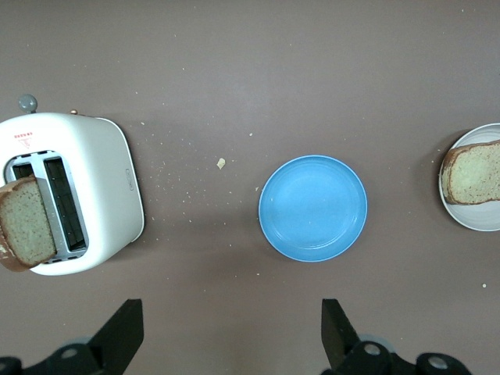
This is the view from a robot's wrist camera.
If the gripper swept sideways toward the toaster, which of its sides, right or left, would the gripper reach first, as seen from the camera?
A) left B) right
B)
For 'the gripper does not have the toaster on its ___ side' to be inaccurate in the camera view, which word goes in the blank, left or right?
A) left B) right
A)
